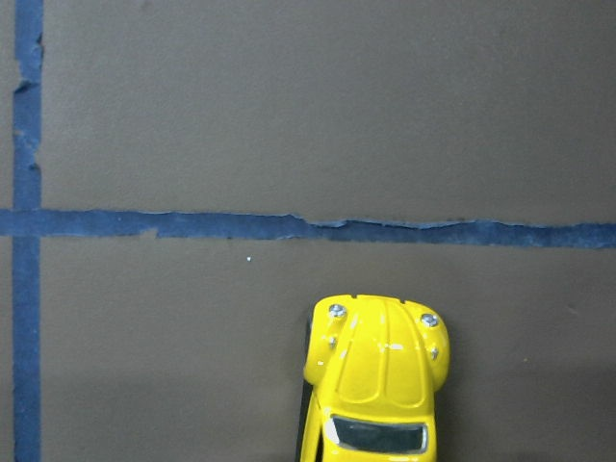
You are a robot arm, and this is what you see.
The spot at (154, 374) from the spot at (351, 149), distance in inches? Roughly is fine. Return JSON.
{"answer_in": 4}
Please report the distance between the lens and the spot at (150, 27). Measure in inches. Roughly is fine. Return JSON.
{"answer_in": 6}
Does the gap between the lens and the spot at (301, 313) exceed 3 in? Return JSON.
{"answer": true}
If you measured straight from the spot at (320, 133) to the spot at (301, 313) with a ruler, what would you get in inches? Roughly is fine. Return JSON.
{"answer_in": 3}
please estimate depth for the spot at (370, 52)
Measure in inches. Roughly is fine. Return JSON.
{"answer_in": 7}
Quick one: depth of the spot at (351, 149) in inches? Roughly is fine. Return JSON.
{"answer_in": 7}
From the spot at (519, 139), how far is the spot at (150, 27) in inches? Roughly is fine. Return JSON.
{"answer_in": 6}
